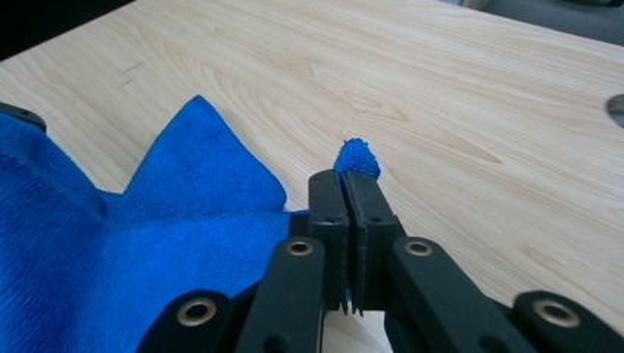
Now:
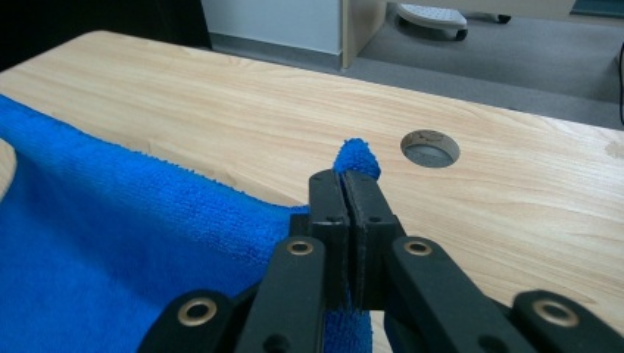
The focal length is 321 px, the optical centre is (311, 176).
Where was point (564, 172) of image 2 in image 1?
out of view
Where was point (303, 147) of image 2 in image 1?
[481, 93]
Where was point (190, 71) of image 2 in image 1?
[344, 0]
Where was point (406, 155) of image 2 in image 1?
[613, 118]
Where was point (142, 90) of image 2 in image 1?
[296, 14]
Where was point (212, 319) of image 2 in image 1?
on the gripper
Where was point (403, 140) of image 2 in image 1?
[609, 101]
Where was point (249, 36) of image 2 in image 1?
out of view
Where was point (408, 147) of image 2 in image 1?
[614, 111]
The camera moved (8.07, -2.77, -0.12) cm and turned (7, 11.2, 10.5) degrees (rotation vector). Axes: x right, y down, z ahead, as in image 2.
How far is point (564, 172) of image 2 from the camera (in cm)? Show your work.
Match in image 1: out of view, so can't triangulate
Depth by eye ≈ 25.2 cm
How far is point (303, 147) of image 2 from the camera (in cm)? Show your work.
Match in image 1: (481, 93)
Lens distortion: small
Without the rotation = (481, 93) rotated by (-7, -11.2, -10.5) degrees = (392, 117)
Disparity in x = 392 - 303 = 89 px
Pixels from centre = 392 - 311 = 81 px
Depth = (focal length × move right - pixels from centre × move ahead) / disparity = (321 × 8.07 - 81 × (-0.12)) / 89 = (2590.47 - (-9.72)) / 89 = 2600.19 / 89 = 29.2 cm
